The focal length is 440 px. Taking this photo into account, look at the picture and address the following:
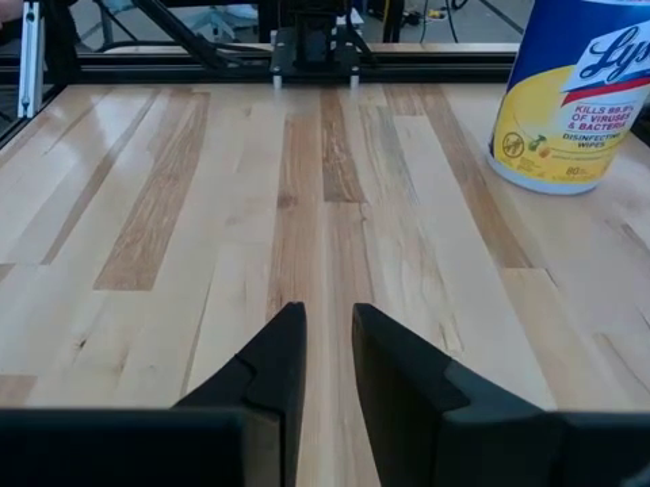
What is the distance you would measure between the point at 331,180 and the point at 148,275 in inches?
7.84

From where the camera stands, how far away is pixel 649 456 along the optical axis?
38mm

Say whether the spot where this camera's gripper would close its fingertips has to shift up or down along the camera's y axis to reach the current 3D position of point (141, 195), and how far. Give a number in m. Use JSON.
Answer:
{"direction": "up", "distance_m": 0.065}

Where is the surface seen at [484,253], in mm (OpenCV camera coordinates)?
(127, 8, 366)

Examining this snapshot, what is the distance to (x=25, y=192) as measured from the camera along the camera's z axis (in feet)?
1.33

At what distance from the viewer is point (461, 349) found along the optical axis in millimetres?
293

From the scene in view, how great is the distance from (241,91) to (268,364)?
0.59 m

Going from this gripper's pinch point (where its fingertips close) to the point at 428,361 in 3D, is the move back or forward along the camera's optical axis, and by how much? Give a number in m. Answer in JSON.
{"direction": "back", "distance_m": 0.036}

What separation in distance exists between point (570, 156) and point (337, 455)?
12.83 inches

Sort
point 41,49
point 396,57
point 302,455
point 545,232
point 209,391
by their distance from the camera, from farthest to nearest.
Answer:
point 396,57 → point 41,49 → point 545,232 → point 302,455 → point 209,391

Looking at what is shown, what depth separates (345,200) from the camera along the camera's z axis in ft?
1.36

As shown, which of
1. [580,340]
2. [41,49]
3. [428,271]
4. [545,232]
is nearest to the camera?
[580,340]

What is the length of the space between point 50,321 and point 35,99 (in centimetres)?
39.3

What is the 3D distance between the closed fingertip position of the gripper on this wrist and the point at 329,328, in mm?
195

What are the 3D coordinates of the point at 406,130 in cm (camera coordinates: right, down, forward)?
(9.4, -13.2, 52.5)

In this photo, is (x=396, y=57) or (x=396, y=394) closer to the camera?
(x=396, y=394)

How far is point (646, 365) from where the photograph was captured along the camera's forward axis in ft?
0.95

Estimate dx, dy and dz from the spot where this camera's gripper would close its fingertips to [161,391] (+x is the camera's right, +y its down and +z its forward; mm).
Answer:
(-99, 70, 147)

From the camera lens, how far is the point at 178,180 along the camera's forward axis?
0.43m

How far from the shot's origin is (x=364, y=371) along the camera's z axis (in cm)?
9.2

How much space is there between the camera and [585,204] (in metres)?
0.42

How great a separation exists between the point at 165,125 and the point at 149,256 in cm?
24.0

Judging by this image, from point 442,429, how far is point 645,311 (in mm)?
340

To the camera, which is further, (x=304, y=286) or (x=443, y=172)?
(x=443, y=172)

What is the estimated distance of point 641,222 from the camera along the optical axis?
406 millimetres

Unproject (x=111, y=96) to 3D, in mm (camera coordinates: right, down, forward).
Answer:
(-294, -202, 582)

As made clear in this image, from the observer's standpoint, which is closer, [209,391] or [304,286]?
[209,391]
